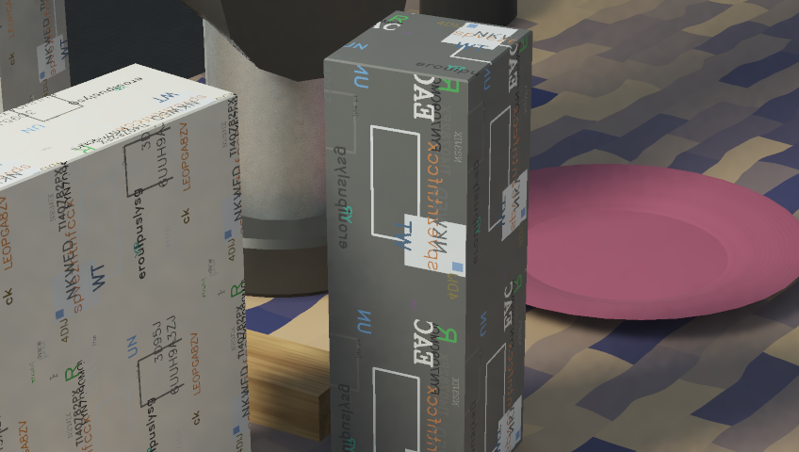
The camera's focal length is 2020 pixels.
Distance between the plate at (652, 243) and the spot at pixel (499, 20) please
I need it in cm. around 39.4 centimeters
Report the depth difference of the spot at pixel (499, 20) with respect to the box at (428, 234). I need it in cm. around 65.4 centimeters
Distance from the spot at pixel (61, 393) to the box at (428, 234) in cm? around 16.8 centimeters
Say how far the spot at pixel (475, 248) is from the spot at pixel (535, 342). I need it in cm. around 20.7 centimeters
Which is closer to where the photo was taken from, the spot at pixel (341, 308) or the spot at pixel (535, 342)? the spot at pixel (341, 308)
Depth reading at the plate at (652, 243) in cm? around 116.2 centimeters
